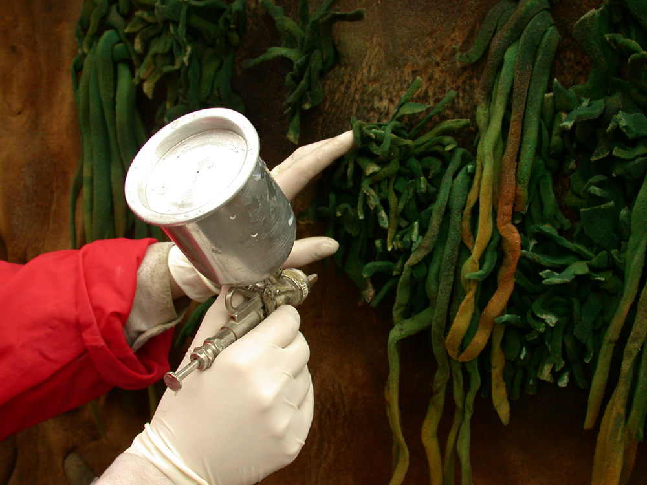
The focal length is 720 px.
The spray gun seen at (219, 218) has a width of 7 cm.
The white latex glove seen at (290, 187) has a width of 8 cm.
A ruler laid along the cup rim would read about 9 cm.
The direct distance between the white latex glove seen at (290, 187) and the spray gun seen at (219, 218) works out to 17 cm.
